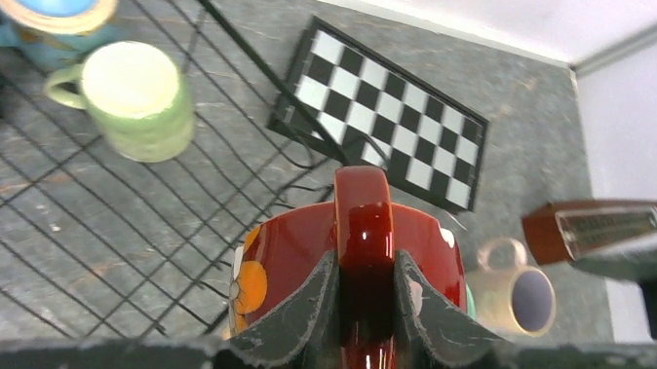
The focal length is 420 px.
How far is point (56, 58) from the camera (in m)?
0.360
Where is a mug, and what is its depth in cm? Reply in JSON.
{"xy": [505, 311], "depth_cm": 52.8}
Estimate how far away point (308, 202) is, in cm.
53.8
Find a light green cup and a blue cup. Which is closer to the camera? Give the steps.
Light green cup: pixel (130, 81), depth ≈ 34.9 cm
Blue cup: pixel (57, 22), depth ≈ 31.6 cm
Compare the depths: 31.6 < 34.9
Closer to the camera: blue cup
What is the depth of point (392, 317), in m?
0.086
